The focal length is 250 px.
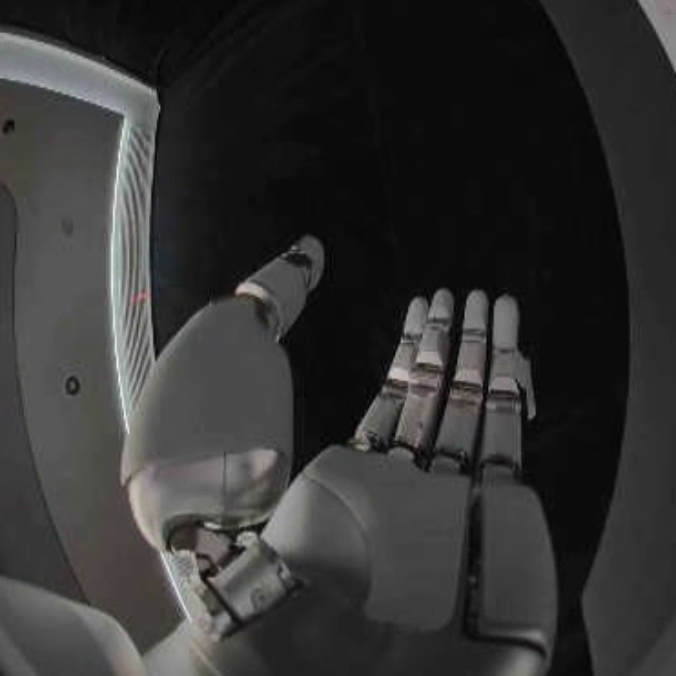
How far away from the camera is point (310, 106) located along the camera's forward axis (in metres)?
0.664

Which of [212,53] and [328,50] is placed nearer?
[328,50]

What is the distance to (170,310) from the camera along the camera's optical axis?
1.010m

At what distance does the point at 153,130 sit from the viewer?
3.522ft

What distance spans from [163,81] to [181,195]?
2.701ft

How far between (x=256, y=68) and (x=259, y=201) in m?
0.510

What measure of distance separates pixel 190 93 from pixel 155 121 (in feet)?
1.248

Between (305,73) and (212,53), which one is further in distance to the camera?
(212,53)

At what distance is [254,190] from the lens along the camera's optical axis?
2.593ft

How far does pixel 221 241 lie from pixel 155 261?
572 millimetres

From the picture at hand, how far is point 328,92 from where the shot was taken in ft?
2.064

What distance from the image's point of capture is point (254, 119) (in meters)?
0.771

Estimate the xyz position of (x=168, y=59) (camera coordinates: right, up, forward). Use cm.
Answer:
(-102.9, 129.3, 89.8)

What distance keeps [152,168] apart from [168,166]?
231 millimetres

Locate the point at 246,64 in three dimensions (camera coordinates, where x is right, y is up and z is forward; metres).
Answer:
(-0.399, 0.925, 0.771)

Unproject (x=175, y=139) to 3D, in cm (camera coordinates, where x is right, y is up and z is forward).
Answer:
(-88.0, 82.9, 100.3)

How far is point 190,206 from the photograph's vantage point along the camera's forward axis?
3.150 feet

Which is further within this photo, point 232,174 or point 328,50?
point 232,174

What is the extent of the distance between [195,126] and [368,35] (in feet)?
2.997

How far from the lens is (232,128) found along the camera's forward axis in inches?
32.35

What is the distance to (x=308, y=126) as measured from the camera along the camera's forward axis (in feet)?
2.208
